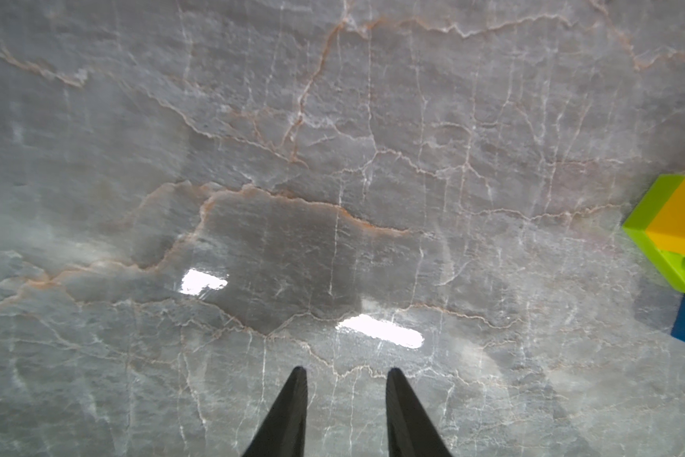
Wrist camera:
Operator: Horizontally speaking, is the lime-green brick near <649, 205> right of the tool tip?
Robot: yep
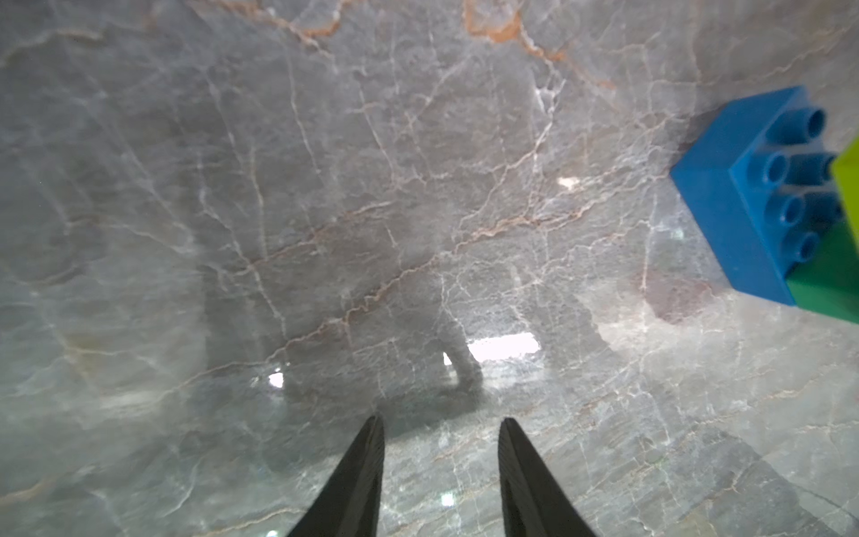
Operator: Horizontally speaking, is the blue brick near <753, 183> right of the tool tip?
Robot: yep
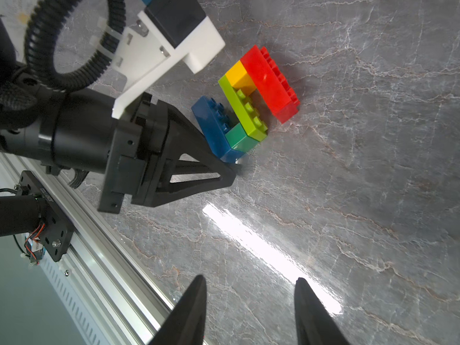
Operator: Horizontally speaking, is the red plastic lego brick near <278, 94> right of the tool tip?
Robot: yep
